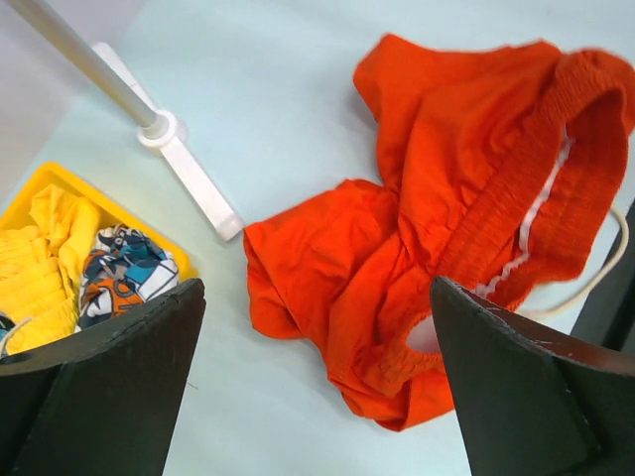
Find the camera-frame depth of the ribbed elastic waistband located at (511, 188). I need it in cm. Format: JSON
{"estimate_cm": 37.0}
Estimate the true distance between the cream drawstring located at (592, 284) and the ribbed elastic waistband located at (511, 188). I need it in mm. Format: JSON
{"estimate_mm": 127}
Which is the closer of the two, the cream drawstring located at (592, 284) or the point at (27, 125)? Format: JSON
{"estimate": "cream drawstring located at (592, 284)"}
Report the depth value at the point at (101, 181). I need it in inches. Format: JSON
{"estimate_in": 20.5}
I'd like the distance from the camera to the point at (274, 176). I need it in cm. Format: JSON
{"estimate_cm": 47.5}
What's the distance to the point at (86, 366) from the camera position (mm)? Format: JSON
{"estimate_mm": 75}
